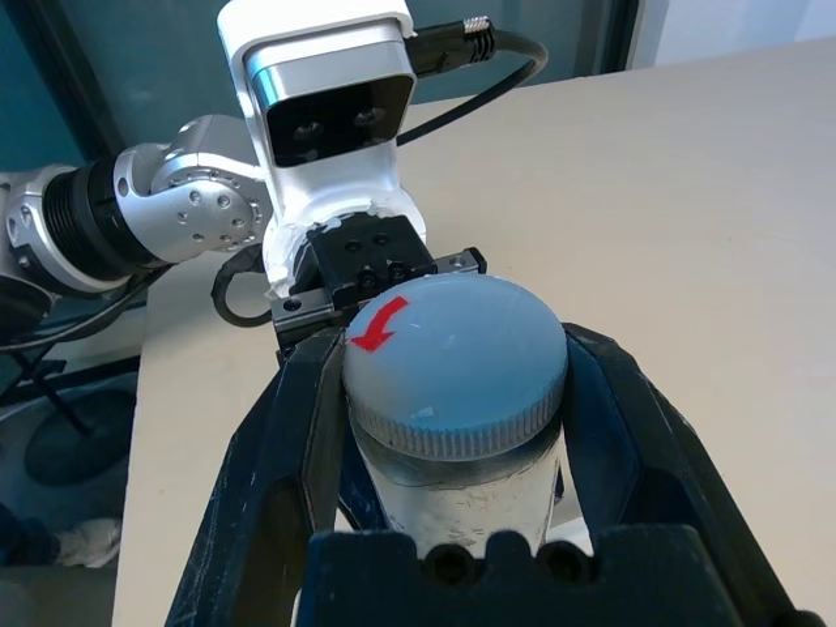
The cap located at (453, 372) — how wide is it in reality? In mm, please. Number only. 45
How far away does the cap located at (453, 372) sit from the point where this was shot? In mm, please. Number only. 102
